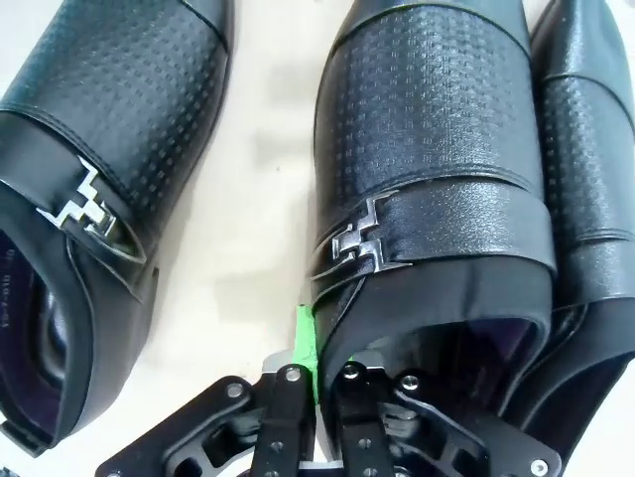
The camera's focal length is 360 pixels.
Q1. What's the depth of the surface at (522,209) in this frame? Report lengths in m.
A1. about 0.093 m

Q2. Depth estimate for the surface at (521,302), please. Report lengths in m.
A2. about 0.085 m

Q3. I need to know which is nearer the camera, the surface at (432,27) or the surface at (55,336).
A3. the surface at (432,27)

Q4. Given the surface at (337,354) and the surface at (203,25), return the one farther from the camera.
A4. the surface at (203,25)

